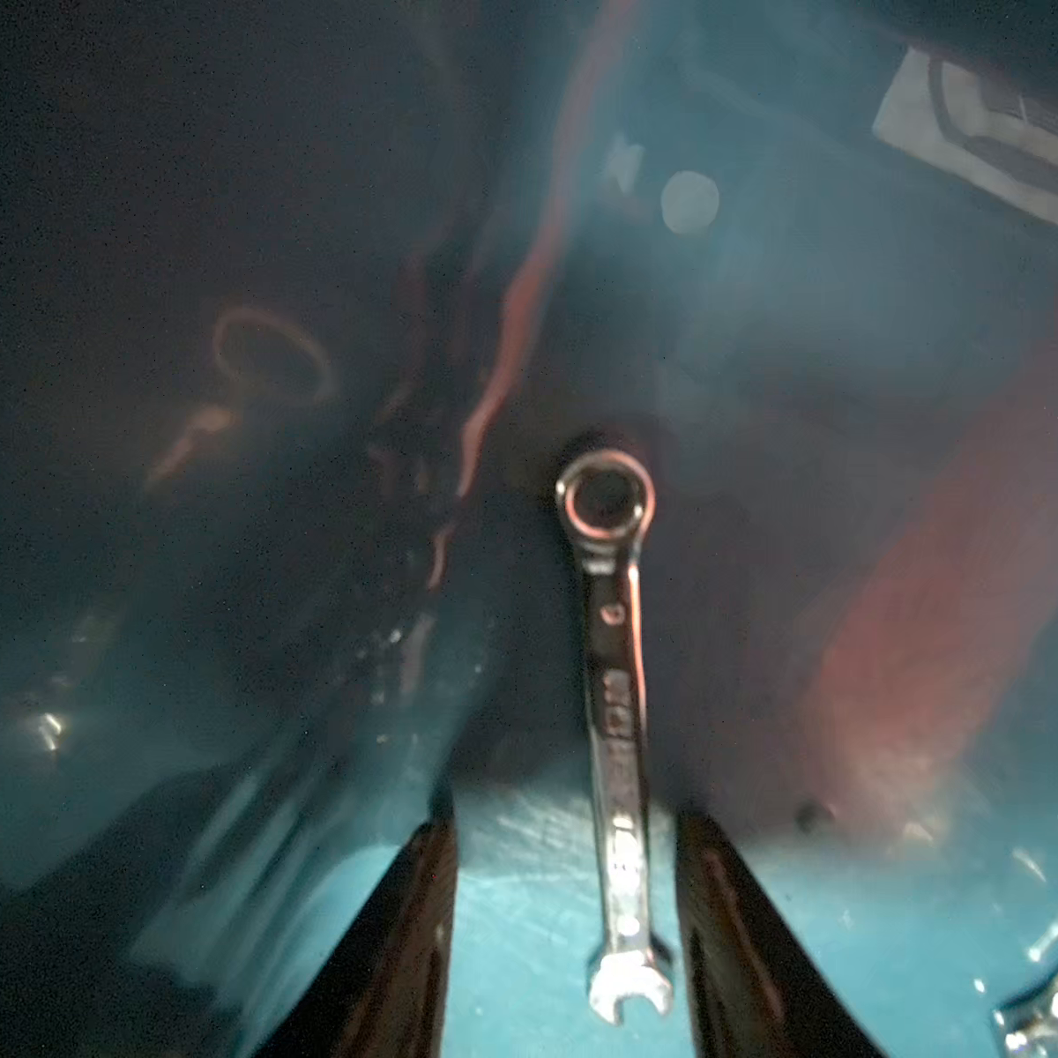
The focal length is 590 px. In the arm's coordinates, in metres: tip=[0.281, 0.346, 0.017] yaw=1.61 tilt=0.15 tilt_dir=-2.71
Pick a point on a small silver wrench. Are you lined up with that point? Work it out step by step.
Small silver wrench: pixel (613, 732)
Where the gripper would land: (562, 854)
Gap right in the picture ≈ 0.007 m
Gap up in the picture ≈ 0.024 m
Picture right, in the arm's axes = (cos(yaw), sin(yaw)) = (cos(1.61), sin(1.61)) = (-0.039, 0.999)
Picture up, in the arm's axes = (-sin(yaw), cos(yaw)) = (-0.999, -0.039)
Move = gap right × picture right + gap up × picture up = 0.007 × (-0.039, 0.999) + 0.024 × (-0.999, -0.039) = (-0.024, 0.006) m
Target = tip + move = (0.281, 0.346) + (-0.024, 0.006) = (0.257, 0.352) m
Length of the move = √((-0.024)² + 0.006²) = 0.025 m
Lined up (within 0.02 m)? 0.025 ≥ 0.02, so no
